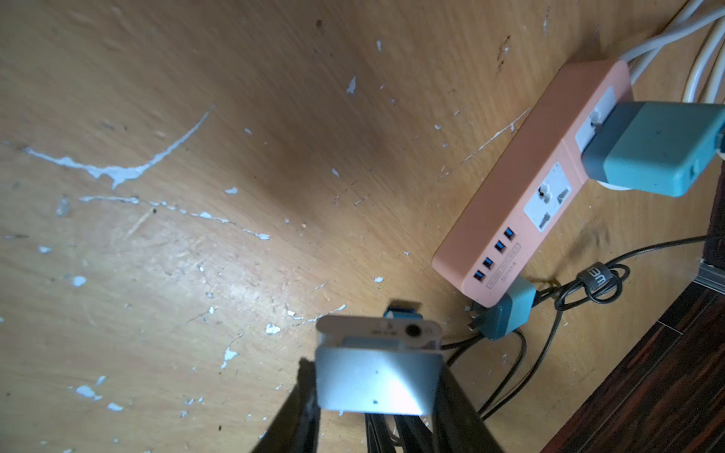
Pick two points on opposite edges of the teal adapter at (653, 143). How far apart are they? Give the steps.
Physical size ~ 4.9 cm
Edges: (651, 192), (655, 102)
Size in the image = sqrt((655 - 651)**2 + (192 - 102)**2) = 90 px
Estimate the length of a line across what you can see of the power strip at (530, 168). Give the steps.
Physical size ~ 5.6 cm
Edges: (504, 151), (573, 197)
Size in the image = sqrt((573 - 504)**2 + (197 - 151)**2) = 83 px
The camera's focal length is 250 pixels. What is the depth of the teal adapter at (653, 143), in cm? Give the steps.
Depth = focal length * physical size / size in the image = 250 * 4.9 / 90 = 13.6 cm
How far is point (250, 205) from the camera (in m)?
0.120
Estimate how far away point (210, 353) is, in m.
0.140
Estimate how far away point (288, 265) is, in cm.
13.9
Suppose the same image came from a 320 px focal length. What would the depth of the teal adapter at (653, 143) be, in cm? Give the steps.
Depth = focal length * physical size / size in the image = 320 * 4.9 / 90 = 17.4 cm
